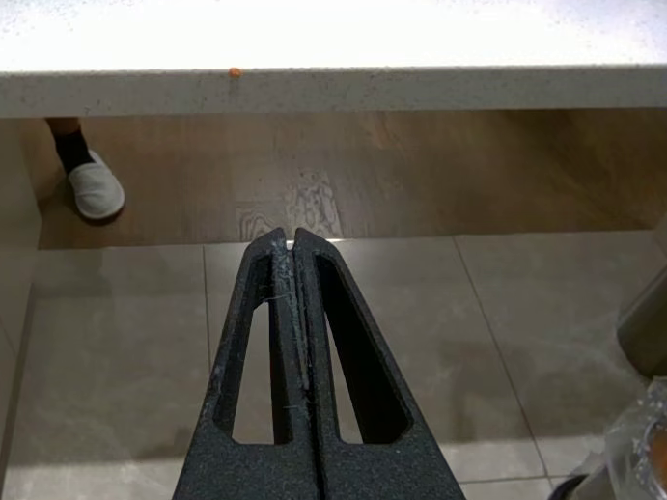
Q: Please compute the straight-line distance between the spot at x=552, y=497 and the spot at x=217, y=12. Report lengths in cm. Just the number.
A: 104.2
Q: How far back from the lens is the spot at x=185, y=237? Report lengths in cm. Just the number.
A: 151.4
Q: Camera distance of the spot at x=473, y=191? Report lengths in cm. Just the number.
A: 177.4
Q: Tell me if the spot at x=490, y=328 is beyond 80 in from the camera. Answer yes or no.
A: No.
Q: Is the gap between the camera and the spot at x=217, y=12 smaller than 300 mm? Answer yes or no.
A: No.
